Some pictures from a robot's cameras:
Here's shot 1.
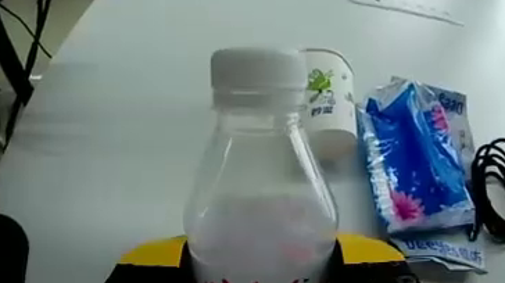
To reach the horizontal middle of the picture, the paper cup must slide left.
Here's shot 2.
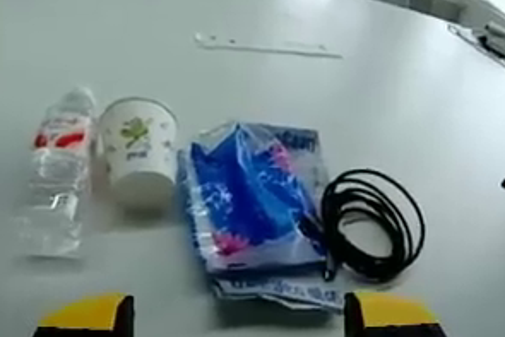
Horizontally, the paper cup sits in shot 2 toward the left.
